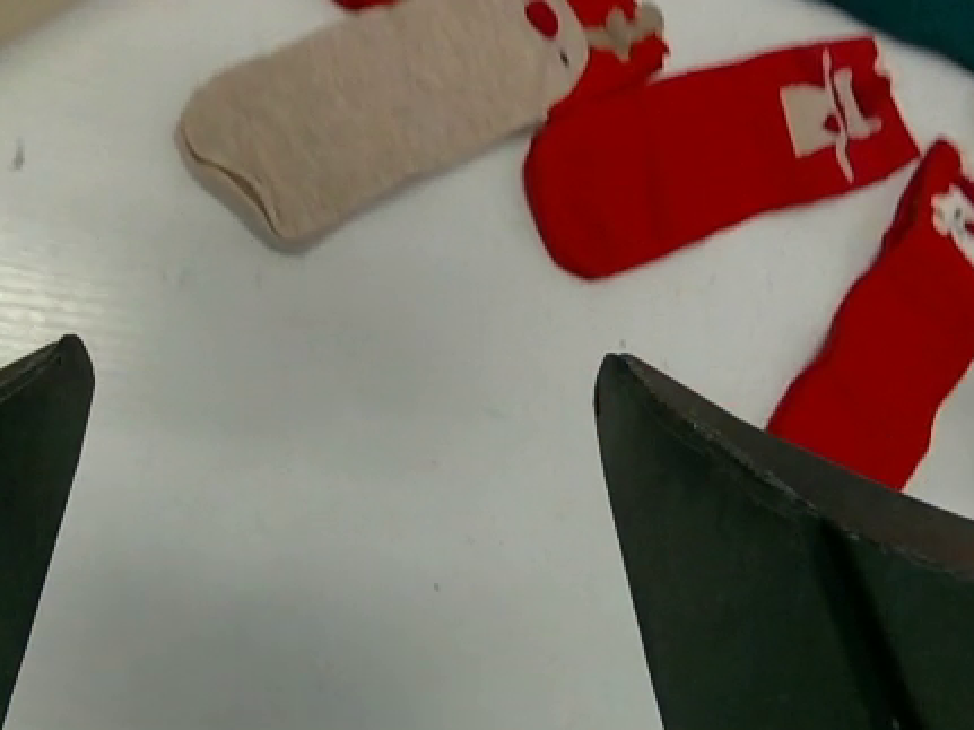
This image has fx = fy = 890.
To push the red sock near (925, 313) toward the beige sock near (301, 134), should I put my hand on the right or left side of the red sock near (925, 313), as seen from the camera? right
Which vertical edge of the picture, left or right, is nearest to the red sock near (925, 313)? right
